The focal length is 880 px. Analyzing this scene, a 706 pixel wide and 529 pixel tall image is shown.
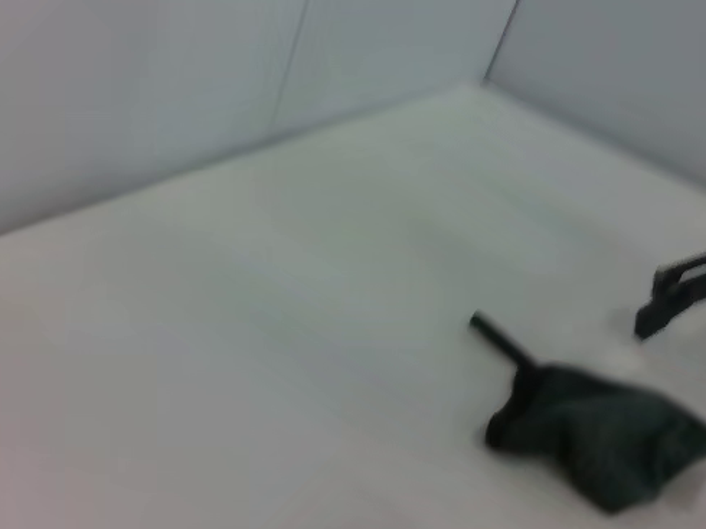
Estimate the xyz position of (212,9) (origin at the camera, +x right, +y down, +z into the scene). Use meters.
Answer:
(-0.087, -0.157, 0.537)

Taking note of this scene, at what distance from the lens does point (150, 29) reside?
0.504 metres

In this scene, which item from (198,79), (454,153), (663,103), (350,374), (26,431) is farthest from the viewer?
(663,103)

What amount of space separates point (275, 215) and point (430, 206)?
5.34 inches

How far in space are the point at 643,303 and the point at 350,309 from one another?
0.784 ft

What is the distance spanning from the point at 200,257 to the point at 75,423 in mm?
153

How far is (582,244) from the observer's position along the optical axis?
687 mm

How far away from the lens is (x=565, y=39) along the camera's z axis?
2.935 ft

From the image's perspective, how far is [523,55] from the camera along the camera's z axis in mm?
923

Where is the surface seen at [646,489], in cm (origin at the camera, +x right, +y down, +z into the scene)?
(14.6, 11.2, 44.9)

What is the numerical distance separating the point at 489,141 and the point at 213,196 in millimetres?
324

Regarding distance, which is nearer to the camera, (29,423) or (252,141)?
(29,423)

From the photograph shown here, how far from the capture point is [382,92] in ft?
2.588

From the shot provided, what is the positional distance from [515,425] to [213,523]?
16.6 cm

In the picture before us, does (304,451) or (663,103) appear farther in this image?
(663,103)

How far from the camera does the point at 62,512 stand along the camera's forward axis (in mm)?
348

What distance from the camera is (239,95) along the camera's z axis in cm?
61.1

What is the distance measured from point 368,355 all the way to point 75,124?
0.212 meters

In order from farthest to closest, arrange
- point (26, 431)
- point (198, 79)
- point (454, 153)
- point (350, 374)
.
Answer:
point (454, 153) → point (198, 79) → point (350, 374) → point (26, 431)

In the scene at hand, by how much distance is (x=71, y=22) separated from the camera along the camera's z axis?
455mm

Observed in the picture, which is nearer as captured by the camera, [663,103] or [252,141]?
[252,141]

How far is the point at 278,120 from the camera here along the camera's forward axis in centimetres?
66.9

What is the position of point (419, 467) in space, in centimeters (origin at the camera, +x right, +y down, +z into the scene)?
(3.2, 9.8, 42.9)
